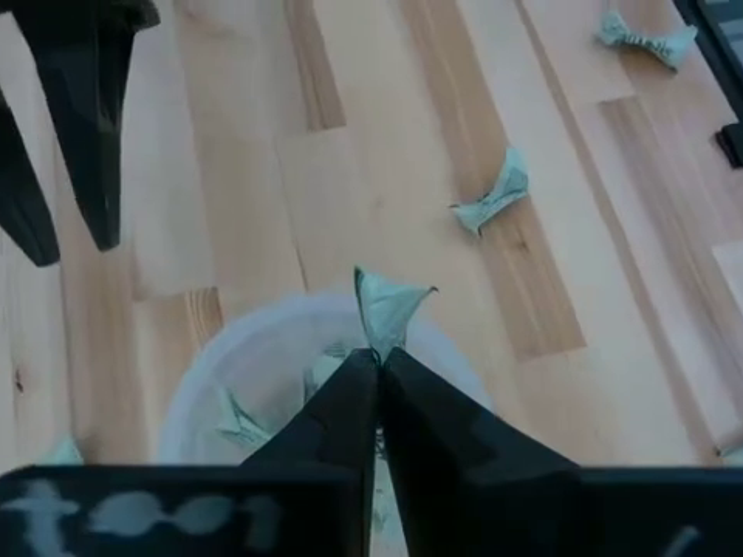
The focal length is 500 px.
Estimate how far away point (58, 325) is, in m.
0.252
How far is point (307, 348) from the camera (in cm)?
17.5
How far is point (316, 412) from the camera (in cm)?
7.4
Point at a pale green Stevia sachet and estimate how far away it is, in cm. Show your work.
Pixel: (667, 47)
Opposite edges: (600, 30), (689, 49)
Span in pixels = sqrt((689 - 600)^2 + (49 - 30)^2) = 91 px
Real span: about 5.4 cm
Distance from the camera = focal length * real span / span in pixels = 500 * 5.4 / 91 = 29.7 cm
